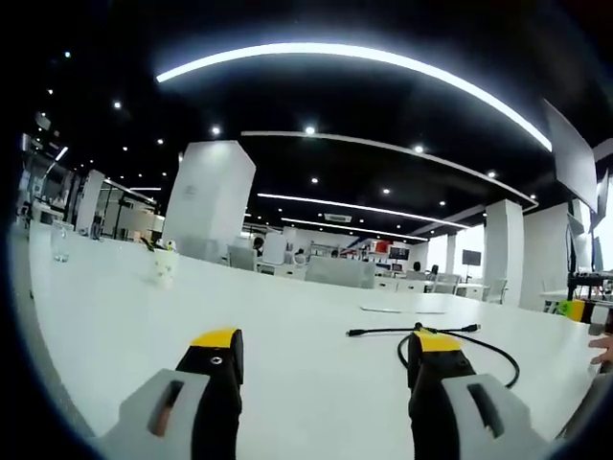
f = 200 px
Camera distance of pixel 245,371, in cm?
16.0 cm
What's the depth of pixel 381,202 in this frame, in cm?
515.1 cm
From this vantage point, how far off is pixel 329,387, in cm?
15.8 cm
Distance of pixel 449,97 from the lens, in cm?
166.6 cm
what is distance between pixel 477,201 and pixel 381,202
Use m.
2.618 m
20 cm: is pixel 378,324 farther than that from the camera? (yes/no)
Yes
